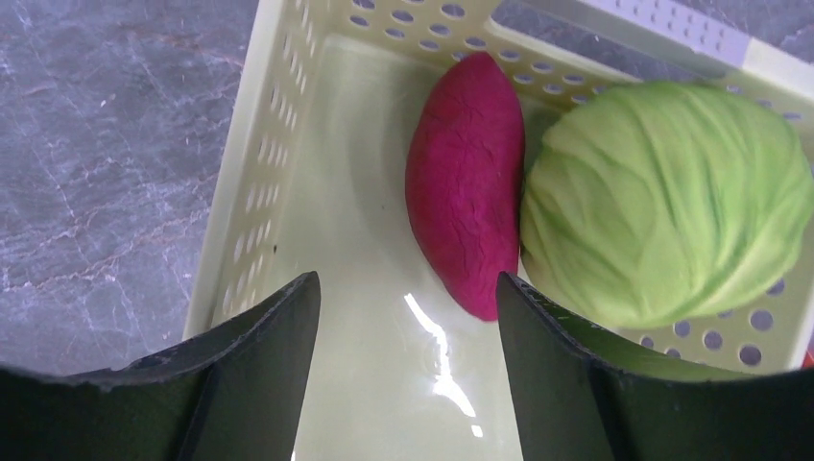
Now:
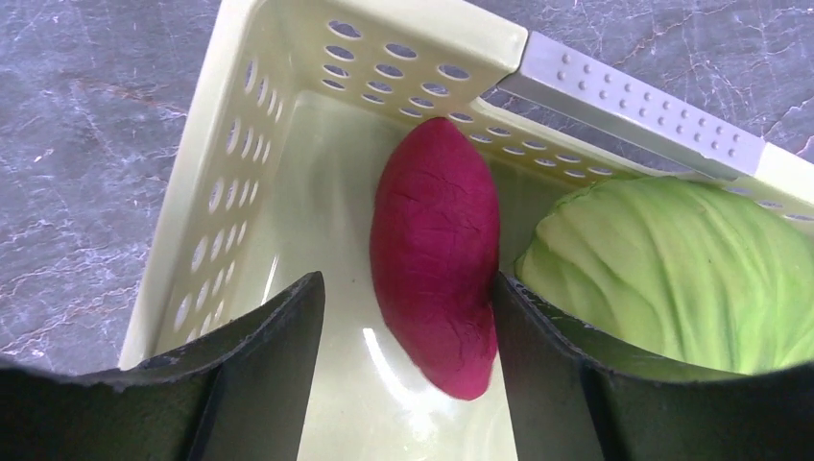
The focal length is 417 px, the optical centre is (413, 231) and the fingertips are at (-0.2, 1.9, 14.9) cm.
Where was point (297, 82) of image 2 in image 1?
[326, 23]
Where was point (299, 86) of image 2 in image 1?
[327, 29]
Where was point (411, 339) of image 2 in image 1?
[439, 259]
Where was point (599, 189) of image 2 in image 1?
[602, 94]
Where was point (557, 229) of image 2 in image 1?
[560, 133]
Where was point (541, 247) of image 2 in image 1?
[547, 150]
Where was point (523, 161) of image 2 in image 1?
[532, 91]
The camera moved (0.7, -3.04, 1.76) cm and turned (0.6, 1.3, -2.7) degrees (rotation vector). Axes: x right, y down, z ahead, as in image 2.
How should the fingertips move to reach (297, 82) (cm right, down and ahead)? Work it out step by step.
Match in image 1: (326, 23)
Lens distortion: small
With the camera's turn undone = (326, 23) rotated by (-0.6, -1.3, 2.7) degrees = (326, 23)
Shift in y = 23 - 82 = -59 px
Pixels from centre = 23 - 231 = -208 px
Depth = (focal length · move down - pixels from centre · move ahead) / shift = (417 · (-3.04) - (-208) · 1.76) / (-59) = (-1267.68 - (-366.08)) / (-59) = -901.6 / (-59) = 15.3 cm
Right of the camera = (x - centre x) · depth / focal length = (297 - 413) · 15.3 / 417 = -4.3 cm
Down from the camera = (y - centre y) · depth / focal length = (82 - 231) · 15.3 / 417 = -5.5 cm
Offset = (right, down, depth) - fingertips = (-4.3, -5.5, 15.3) - (-0.2, 1.9, 14.9) = (-4.1, -7.4, 0.4) cm
Would closing now pinch that exact spot? no
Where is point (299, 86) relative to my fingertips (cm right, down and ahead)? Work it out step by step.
Match in image 1: (327, 29)
Lens distortion: small
With the camera's turn undone = (327, 29) rotated by (-0.6, -1.3, 2.7) degrees = (327, 29)
Shift in y = 29 - 86 = -57 px
Pixels from centre = 29 - 231 = -202 px
Depth = (focal length · move down - pixels from centre · move ahead) / shift = (417 · (-3.04) - (-202) · 1.76) / (-57) = (-1267.68 - (-355.52)) / (-57) = -912.16 / (-57) = 16.0 cm
Right of the camera = (x - centre x) · depth / focal length = (299 - 413) · 16.0 / 417 = -4.4 cm
Down from the camera = (y - centre y) · depth / focal length = (86 - 231) · 16.0 / 417 = -5.6 cm
Offset = (right, down, depth) - fingertips = (-4.4, -5.6, 16.0) - (-0.2, 1.9, 14.9) = (-4.2, -7.5, 1.1) cm
Would closing now pinch that exact spot? no
